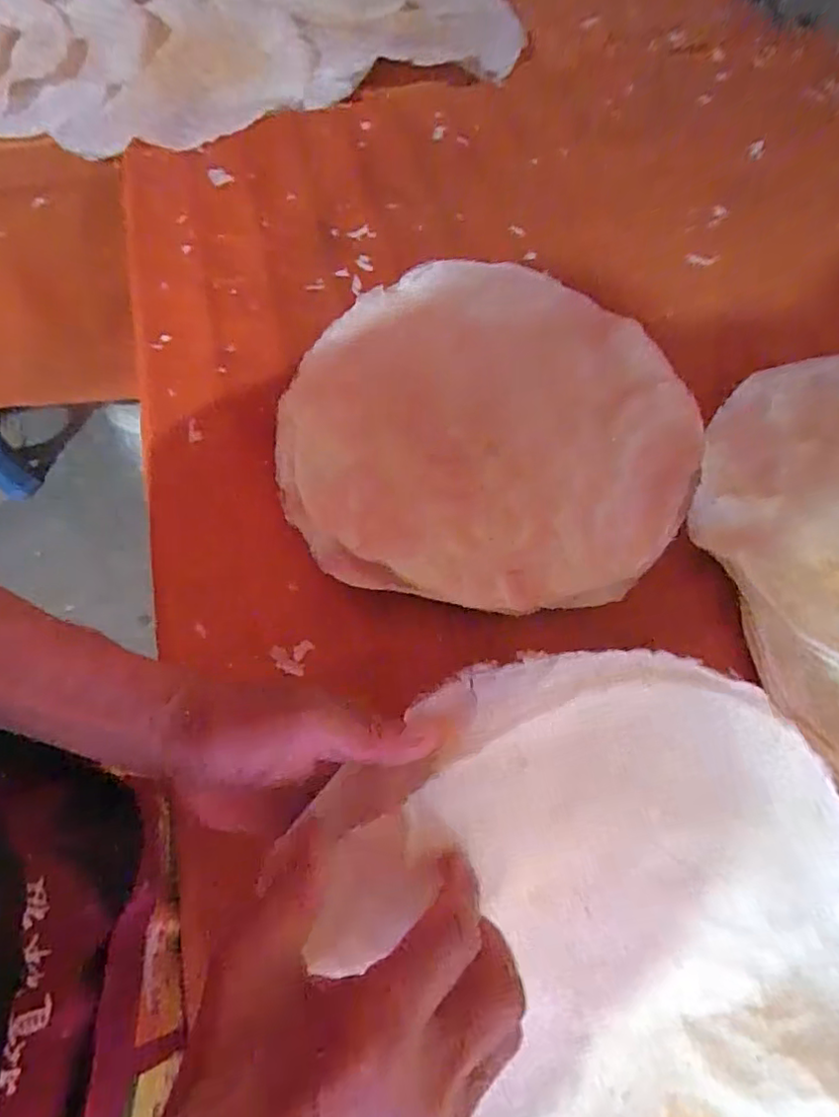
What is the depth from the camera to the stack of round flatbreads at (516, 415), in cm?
52.4
